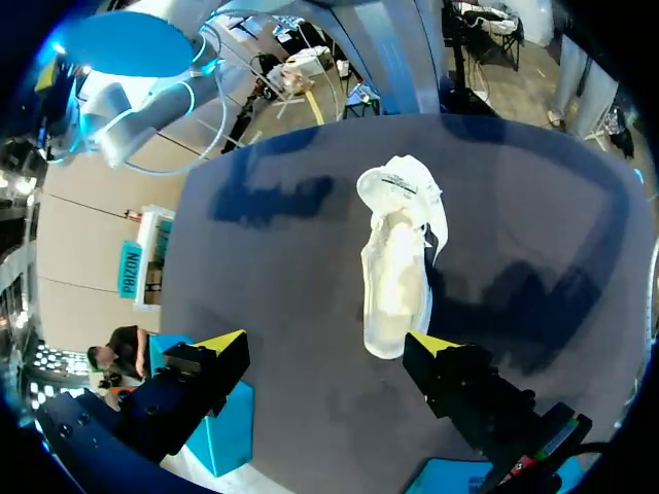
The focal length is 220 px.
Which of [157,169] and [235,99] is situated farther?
[235,99]

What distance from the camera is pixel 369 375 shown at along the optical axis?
312 mm

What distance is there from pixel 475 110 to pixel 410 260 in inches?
38.07

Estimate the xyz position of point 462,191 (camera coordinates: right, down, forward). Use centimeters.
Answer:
(21.8, -9.7, 29.3)

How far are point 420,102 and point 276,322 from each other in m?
0.816

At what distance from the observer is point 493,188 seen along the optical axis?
266 mm

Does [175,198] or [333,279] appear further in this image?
[175,198]

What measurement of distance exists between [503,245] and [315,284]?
1.068 feet

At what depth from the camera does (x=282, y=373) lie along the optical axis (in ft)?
1.276

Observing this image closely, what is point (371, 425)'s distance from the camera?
0.940 feet

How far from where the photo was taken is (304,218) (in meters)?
0.428

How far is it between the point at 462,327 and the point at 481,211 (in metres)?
0.180

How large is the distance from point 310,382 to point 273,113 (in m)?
2.298

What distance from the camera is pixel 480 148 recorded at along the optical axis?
0.282 m

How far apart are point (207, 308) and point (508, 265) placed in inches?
27.43

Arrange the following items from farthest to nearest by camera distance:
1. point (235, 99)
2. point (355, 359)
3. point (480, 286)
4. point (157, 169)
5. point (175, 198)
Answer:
point (235, 99)
point (175, 198)
point (157, 169)
point (355, 359)
point (480, 286)

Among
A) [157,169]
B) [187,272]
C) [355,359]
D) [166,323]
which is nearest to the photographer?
[355,359]

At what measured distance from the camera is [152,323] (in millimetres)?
1821

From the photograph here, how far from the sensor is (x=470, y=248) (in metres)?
0.276

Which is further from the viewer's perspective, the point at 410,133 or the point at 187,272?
the point at 187,272

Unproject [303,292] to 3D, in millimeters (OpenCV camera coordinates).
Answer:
(-45, 76, 399)

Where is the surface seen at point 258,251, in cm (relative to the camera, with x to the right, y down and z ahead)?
(-15.4, -0.1, 47.3)

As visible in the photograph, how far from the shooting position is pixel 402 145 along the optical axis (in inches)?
14.01
